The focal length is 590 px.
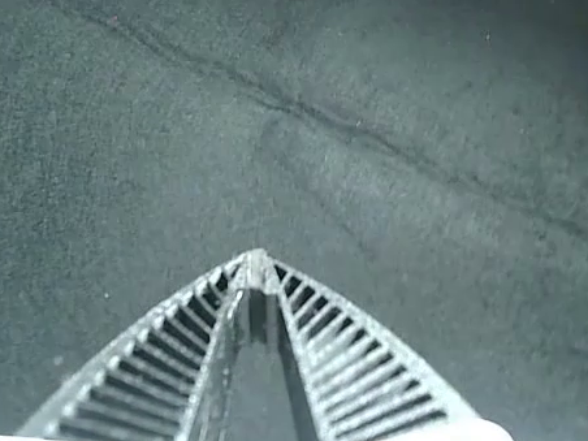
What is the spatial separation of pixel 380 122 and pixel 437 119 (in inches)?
1.13

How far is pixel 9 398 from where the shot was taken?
0.732 feet

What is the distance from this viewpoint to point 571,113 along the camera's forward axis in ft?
0.955

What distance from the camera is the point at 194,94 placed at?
27.9 cm

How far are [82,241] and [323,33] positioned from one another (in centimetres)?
15.4

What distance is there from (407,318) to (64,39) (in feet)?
0.676

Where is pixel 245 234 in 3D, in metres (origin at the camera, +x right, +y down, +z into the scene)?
(-0.021, 0.006, 0.255)

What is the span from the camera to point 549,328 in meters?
0.250

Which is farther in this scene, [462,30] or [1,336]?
[462,30]

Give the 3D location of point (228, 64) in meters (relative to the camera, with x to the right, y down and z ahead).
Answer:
(-0.032, -0.076, 0.287)

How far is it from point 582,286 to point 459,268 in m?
0.055

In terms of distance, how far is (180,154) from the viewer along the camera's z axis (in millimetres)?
267

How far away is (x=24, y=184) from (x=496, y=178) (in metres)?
0.210

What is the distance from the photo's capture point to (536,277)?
0.845 feet

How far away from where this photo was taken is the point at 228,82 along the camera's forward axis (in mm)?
283

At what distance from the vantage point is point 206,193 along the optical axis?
26.1cm

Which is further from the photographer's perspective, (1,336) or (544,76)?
(544,76)

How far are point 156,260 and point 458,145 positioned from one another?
0.488 ft

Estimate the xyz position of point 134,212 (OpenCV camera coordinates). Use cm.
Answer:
(-6.8, -0.3, 25.5)

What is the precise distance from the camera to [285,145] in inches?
10.74
